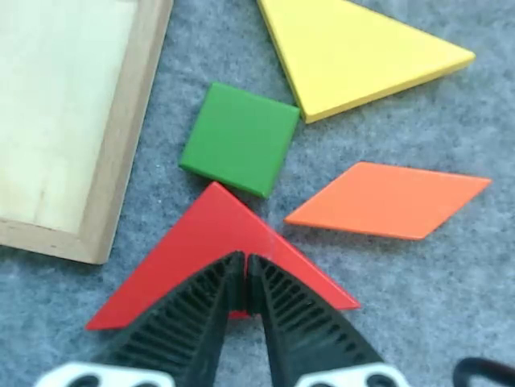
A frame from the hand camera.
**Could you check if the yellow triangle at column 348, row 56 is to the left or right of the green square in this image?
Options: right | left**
right

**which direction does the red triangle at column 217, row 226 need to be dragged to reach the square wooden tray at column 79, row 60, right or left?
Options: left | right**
left

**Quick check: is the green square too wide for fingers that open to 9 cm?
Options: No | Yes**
No

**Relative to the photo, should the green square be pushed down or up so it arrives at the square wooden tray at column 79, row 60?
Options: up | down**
up

